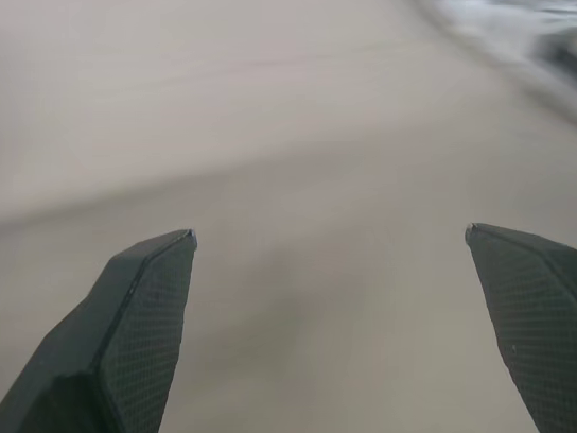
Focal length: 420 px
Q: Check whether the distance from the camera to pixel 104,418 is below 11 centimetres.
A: Yep.
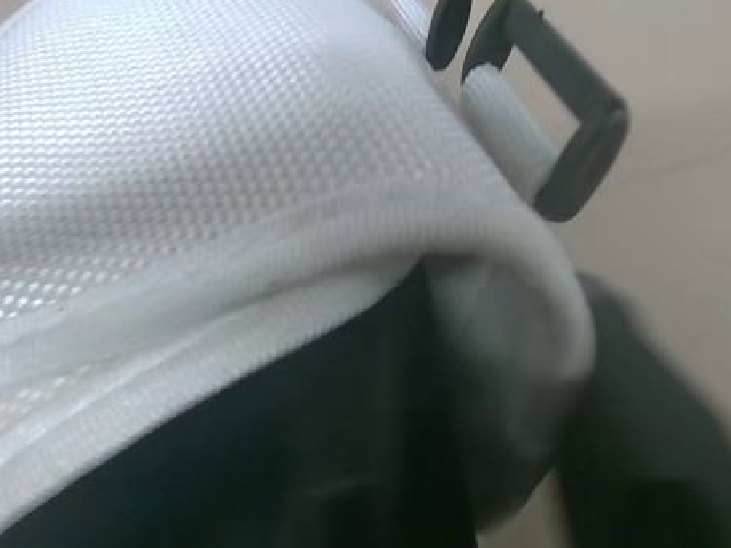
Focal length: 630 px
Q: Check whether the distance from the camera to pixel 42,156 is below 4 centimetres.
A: Nope.
